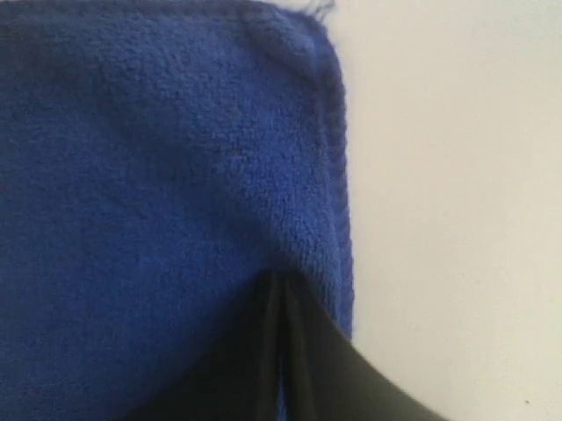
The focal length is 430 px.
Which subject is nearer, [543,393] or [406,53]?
[406,53]

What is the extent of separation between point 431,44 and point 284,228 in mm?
64

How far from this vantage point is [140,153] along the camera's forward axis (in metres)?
0.103

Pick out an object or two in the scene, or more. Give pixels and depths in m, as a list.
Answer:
- cloth (176, 174): 0.105 m

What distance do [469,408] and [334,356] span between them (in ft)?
0.282

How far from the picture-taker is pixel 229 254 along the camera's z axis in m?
0.112

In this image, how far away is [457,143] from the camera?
0.405ft

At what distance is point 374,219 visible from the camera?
0.122 meters

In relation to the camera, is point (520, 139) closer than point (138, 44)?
No

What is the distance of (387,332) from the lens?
0.419ft

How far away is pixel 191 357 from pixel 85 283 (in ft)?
0.110

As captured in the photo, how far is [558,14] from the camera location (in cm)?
12.3

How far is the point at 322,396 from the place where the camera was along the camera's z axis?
65 millimetres

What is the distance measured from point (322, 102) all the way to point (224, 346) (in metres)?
0.062

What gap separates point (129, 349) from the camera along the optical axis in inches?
4.36

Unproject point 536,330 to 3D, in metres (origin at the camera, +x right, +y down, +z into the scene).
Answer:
(0.081, 0.043, 0.137)

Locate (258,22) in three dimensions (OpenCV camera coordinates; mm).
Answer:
(-5, -40, 102)
